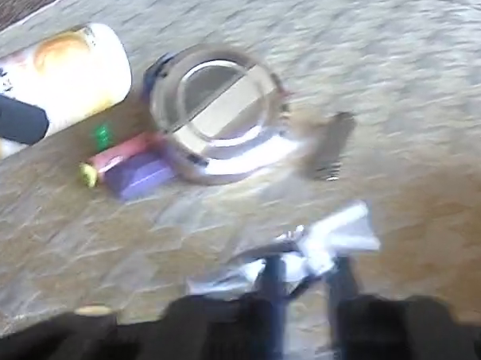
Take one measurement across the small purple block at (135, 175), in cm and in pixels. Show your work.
Actual size ~ 3.4 cm
Endpoints: (110, 190), (164, 160)
Size in the image = sqrt((164 - 110)**2 + (190 - 160)**2) = 62 px
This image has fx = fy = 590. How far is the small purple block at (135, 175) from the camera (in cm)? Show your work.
Distance = focal length * actual size / size in the image = 590 * 3.4 / 62 = 32.4 cm
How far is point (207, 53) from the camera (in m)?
0.315
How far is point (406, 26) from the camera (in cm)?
49.3
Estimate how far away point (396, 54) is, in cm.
45.2
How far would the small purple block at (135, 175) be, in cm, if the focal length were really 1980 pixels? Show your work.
Distance = focal length * actual size / size in the image = 1980 * 3.4 / 62 = 108.6 cm
